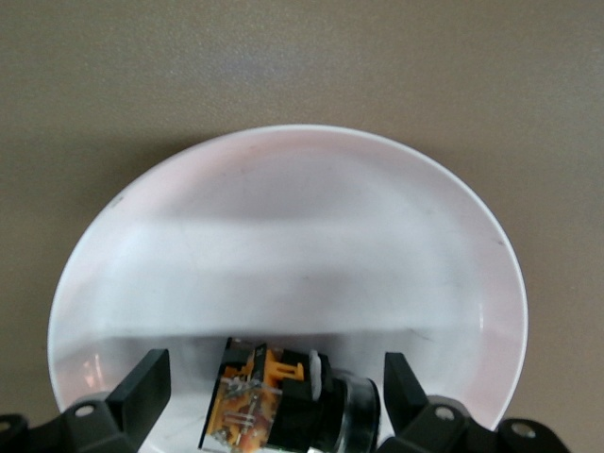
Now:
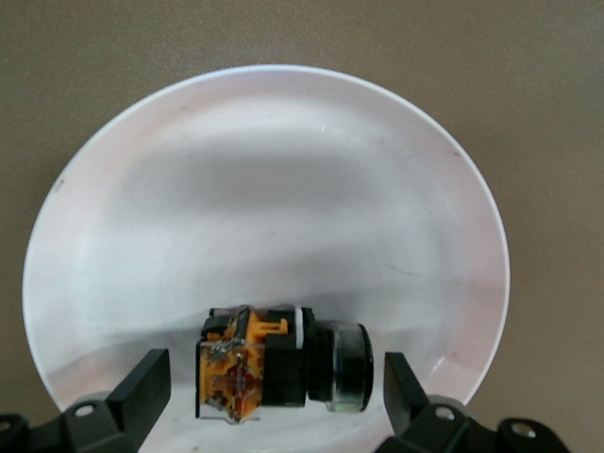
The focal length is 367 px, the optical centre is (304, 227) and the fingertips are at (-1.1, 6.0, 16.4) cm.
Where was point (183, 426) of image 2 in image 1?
[174, 445]
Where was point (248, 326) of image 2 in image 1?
[265, 364]
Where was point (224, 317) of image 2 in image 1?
[242, 351]
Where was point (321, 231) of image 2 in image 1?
[351, 283]
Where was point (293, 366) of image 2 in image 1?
[305, 416]
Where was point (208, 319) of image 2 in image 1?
[226, 350]
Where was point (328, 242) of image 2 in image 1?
[356, 294]
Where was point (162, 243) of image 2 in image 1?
[196, 266]
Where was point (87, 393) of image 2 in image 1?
[88, 391]
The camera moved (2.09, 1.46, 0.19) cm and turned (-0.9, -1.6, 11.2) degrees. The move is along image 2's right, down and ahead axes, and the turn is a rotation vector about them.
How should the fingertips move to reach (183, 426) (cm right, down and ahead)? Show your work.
Match in image 1: (174, 445)
Lens distortion: small
With the camera's turn undone = (174, 445) rotated by (0.9, 1.6, -11.2) degrees = (230, 455)
Disparity in x = 230 - 183 = 47 px
Pixels from centre = 230 - 304 = -74 px
Depth = (focal length * move right - pixels from centre * move ahead) / disparity = (367 * 2.09 - (-74) * 0.19) / 47 = (767.03 - (-14.06)) / 47 = 781.09 / 47 = 16.6 cm
Right of the camera = (x - centre x) * depth / focal length = (183 - 304) * 16.6 / 367 = -5.5 cm
Down from the camera = (y - centre y) * depth / focal length = (426 - 227) * 16.6 / 367 = 9.0 cm
Offset = (right, down, depth) - fingertips = (-5.5, 9.0, 16.6) - (-1.1, 6.0, 16.4) = (-4.4, 3.0, 0.2) cm
Between the fingers? no
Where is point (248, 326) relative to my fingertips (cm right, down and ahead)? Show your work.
Match in image 1: (265, 364)
Lens distortion: small
With the camera's turn undone = (265, 364) rotated by (0.9, 1.6, -11.2) degrees = (302, 361)
Disparity in x = 302 - 248 = 54 px
Pixels from centre = 302 - 304 = -2 px
Depth = (focal length * move right - pixels from centre * move ahead) / disparity = (367 * 2.09 - (-2) * 0.19) / 54 = (767.03 - (-0.38)) / 54 = 767.41 / 54 = 14.2 cm
Right of the camera = (x - centre x) * depth / focal length = (248 - 304) * 14.2 / 367 = -2.2 cm
Down from the camera = (y - centre y) * depth / focal length = (326 - 227) * 14.2 / 367 = 3.8 cm
Offset = (right, down, depth) - fingertips = (-2.2, 3.8, 14.2) - (-1.1, 6.0, 16.4) = (-1.1, -2.2, -2.2) cm
Between the fingers? no
